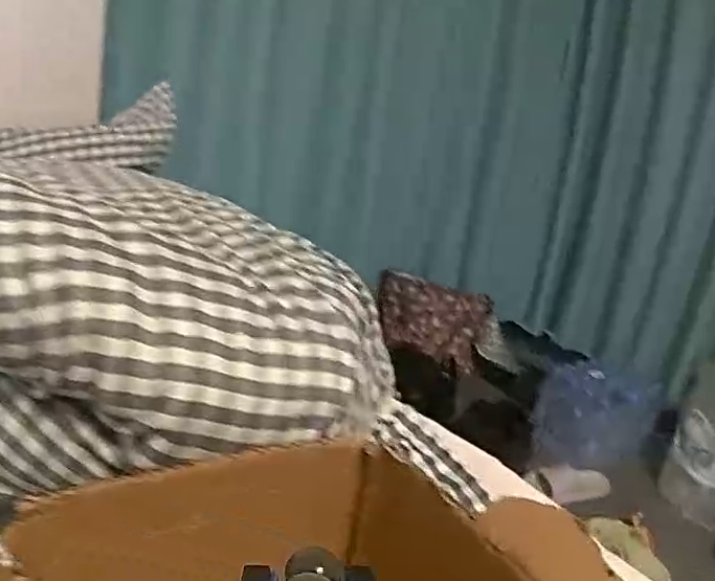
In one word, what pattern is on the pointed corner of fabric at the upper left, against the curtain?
Checkered

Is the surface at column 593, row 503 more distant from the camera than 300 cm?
No

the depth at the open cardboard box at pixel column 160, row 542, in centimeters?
34

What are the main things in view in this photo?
An open cardboard box, black and white bedding, a teal curtain, and a clutter of items including a blue plastic bag on the floor are in view.

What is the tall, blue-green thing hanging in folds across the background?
It is a curtain.

